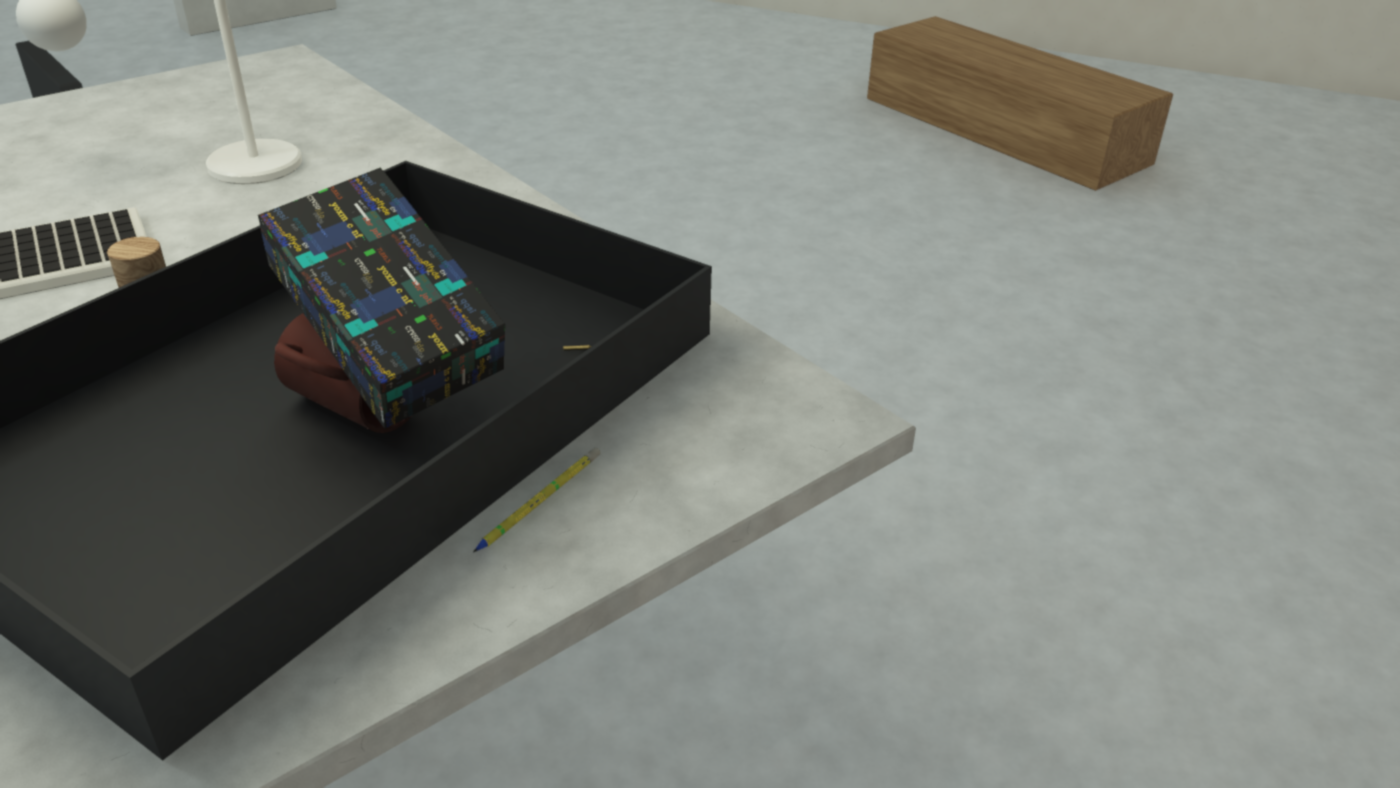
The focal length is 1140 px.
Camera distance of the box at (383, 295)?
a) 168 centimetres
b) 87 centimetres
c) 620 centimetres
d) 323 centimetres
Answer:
b
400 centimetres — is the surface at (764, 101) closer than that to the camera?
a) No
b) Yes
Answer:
b
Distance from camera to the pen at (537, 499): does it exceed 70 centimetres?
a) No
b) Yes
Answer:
b
